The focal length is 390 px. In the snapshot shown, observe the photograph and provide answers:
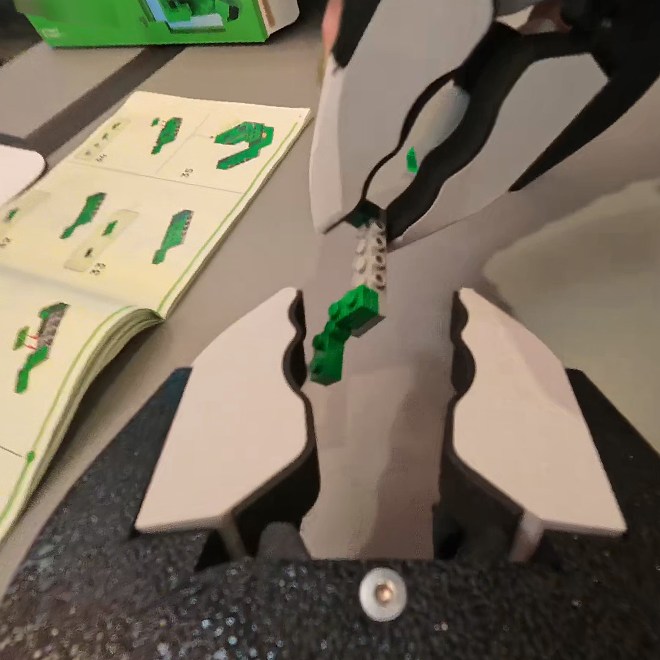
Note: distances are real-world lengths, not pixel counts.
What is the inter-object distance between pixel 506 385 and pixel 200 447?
6.4cm

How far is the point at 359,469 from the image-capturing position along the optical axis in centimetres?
17.0

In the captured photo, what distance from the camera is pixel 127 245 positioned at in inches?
10.62

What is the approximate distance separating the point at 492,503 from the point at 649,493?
2.6 centimetres

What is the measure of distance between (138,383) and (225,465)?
0.536 feet

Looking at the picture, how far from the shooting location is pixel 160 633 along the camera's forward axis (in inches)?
1.96

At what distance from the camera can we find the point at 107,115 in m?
0.371

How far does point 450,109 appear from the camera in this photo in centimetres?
15.0

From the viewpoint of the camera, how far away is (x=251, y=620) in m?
0.050

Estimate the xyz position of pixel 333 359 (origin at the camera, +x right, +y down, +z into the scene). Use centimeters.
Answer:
(0.2, 0.9, 12.4)

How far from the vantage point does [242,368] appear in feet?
0.311

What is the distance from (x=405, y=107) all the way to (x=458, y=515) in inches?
4.08

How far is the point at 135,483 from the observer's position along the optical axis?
72mm

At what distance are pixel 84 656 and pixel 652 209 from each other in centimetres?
28.4

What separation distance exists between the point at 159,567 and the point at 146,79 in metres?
0.457

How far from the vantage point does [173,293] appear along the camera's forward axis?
0.241m

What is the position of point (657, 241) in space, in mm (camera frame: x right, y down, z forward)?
(179, -48, 193)

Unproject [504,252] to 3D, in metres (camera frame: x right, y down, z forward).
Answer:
(0.099, -0.044, 0.211)
